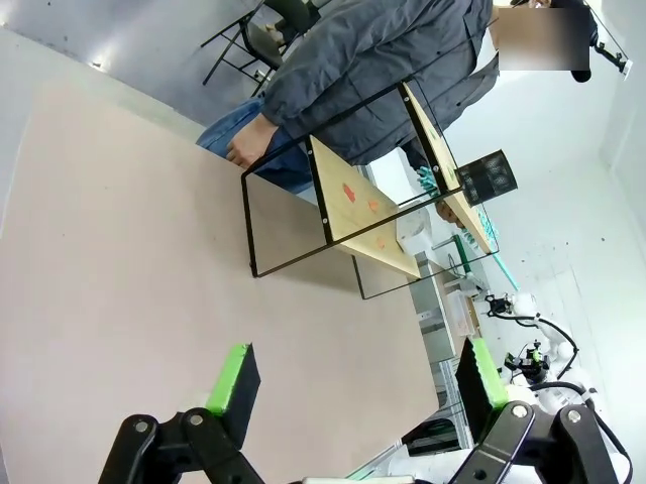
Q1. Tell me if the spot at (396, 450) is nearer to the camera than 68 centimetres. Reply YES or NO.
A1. NO

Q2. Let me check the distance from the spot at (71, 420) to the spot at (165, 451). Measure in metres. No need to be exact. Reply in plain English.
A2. The spot at (165, 451) lies at a distance from the spot at (71, 420) of about 0.29 metres.

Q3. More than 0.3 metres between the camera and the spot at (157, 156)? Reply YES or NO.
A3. YES

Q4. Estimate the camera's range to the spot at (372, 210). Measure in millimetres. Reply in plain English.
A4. From the viewpoint of this photo, the spot at (372, 210) is 718 millimetres away.

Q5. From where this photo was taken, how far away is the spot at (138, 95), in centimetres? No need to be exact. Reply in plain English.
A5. In this image, the depth of the spot at (138, 95) is roughly 182 centimetres.

